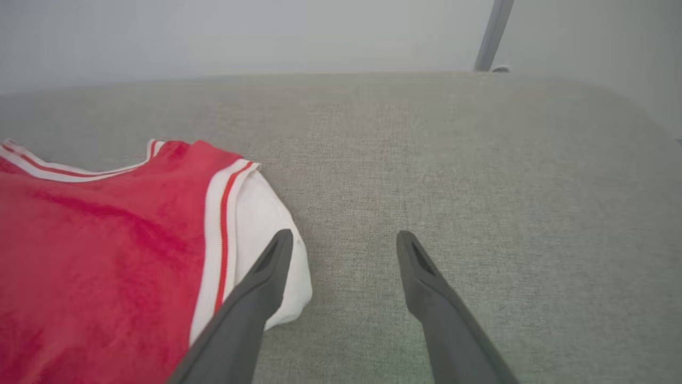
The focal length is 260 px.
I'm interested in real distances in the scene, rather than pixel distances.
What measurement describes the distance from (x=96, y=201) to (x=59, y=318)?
68 mm

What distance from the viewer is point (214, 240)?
146mm

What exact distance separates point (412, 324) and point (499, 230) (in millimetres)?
83

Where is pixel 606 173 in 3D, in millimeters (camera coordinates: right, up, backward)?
(202, 13, -195)

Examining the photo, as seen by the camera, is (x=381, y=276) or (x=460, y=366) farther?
(x=381, y=276)

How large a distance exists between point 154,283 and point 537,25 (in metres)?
0.631

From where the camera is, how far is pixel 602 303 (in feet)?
0.451

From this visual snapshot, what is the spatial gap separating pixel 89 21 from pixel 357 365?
1.972ft

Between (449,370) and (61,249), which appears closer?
(449,370)

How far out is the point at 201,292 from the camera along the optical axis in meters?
0.132

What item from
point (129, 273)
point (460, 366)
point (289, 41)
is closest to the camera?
point (460, 366)

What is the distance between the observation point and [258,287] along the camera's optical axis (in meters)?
0.077

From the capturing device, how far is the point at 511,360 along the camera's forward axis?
125mm

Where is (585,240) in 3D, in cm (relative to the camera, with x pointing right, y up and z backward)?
(15.3, -3.0, -16.0)

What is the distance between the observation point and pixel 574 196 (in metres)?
0.181

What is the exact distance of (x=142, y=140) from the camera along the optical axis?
0.770ft

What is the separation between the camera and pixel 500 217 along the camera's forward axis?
0.564 feet

